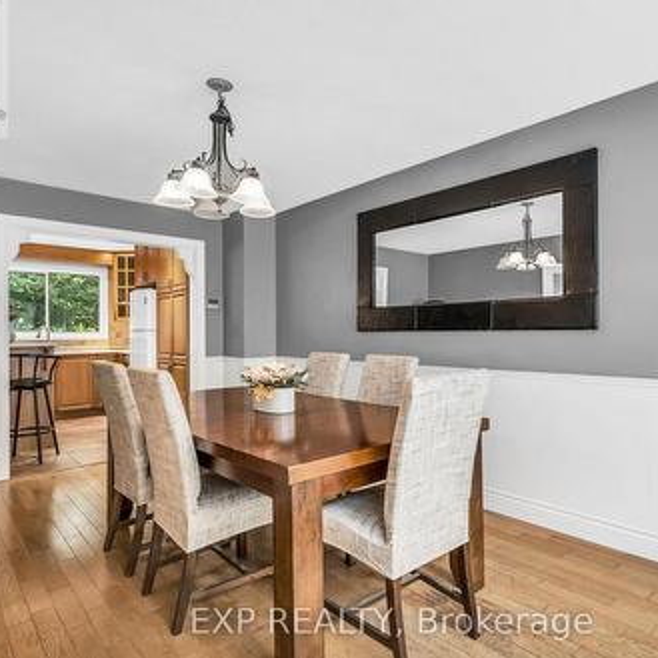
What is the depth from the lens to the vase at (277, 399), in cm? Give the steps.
Opposite edges: (252, 400), (296, 400)
Physical span across the view: about 21.3 cm
Span in pixels = 296 - 252 = 44 px
Focal length: about 480 px
Distance = focal length * physical span / span in pixels = 480 * 21.3 / 44 = 232.4 cm
